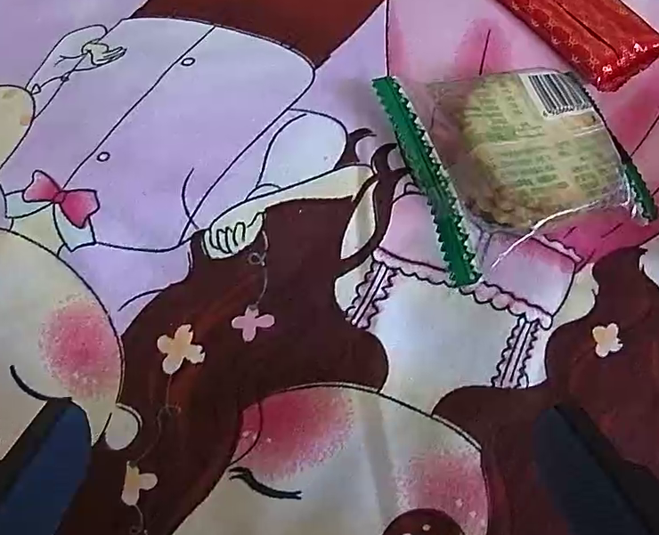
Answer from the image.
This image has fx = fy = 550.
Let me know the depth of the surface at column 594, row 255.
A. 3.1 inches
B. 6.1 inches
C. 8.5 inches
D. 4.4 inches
B.
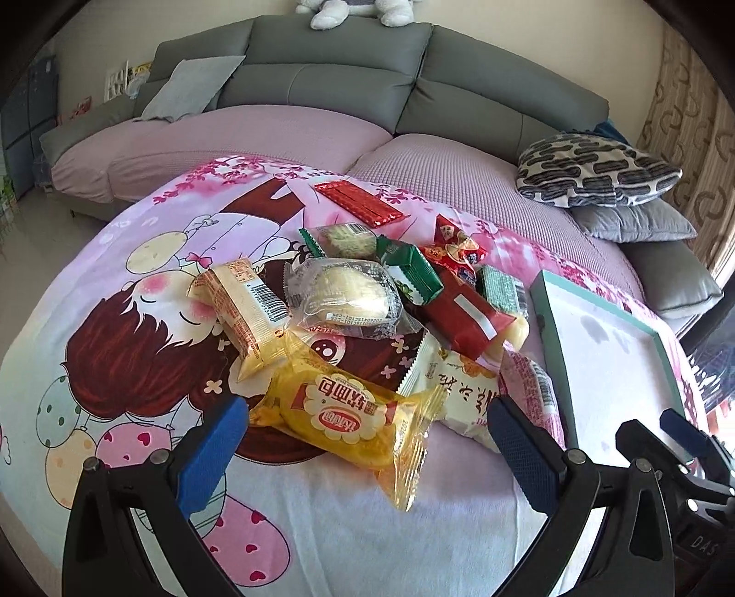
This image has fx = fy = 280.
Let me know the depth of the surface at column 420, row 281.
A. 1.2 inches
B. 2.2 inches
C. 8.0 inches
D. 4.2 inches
C.
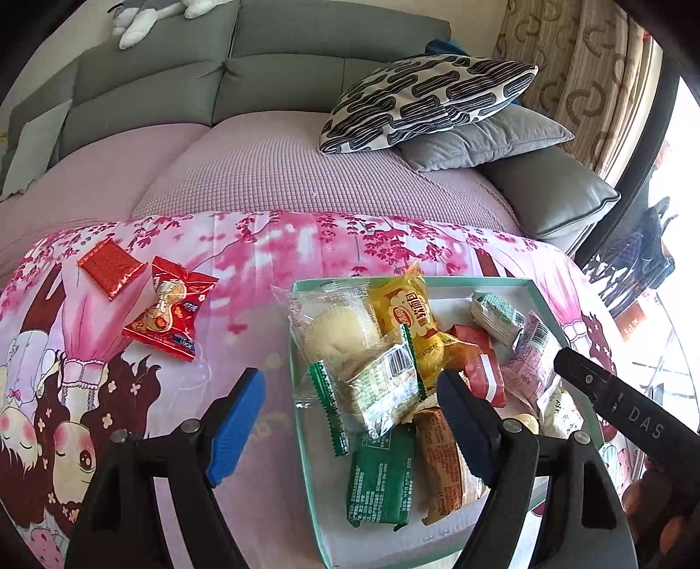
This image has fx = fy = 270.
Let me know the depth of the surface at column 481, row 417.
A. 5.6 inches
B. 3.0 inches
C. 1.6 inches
B.
